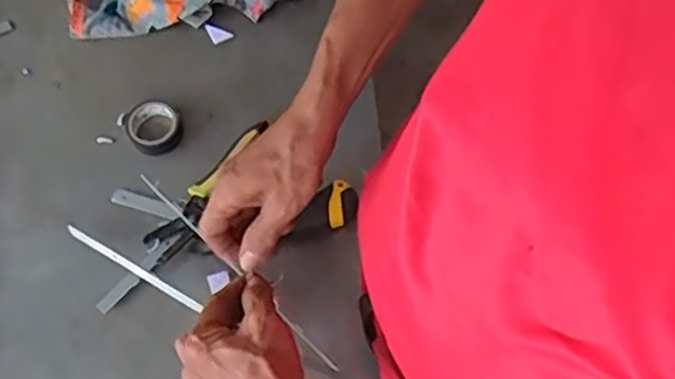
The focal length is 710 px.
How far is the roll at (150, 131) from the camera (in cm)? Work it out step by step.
Edge pixels: (124, 128), (182, 128)
Real size ≈ 5.8 cm
Size in the image = 182 − 124 = 58 px
Depth = focal length × real size / size in the image = 710 × 5.8 / 58 = 71.0 cm
